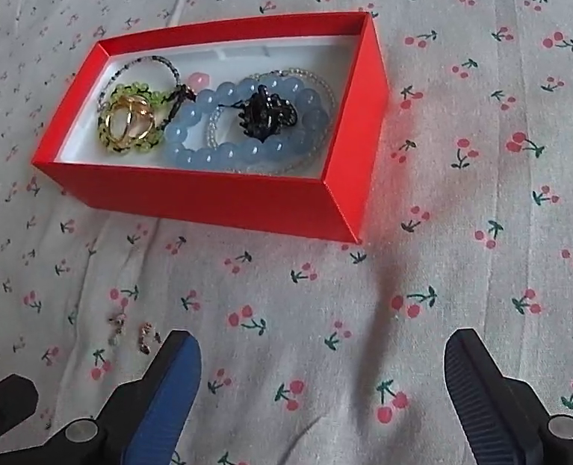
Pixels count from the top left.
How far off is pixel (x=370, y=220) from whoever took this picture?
20.8 centimetres
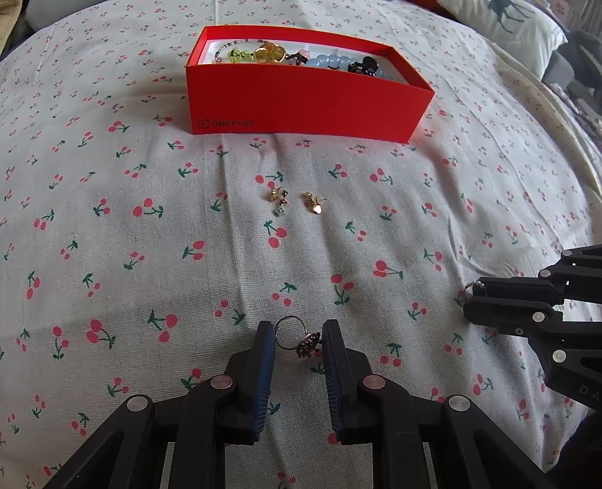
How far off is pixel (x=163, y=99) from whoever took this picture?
18.6 centimetres
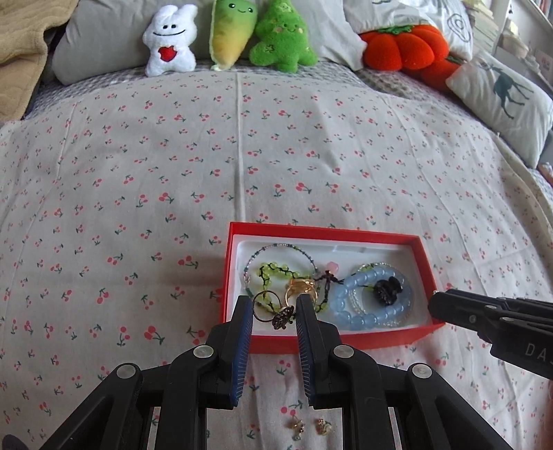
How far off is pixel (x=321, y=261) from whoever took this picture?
21.1 centimetres
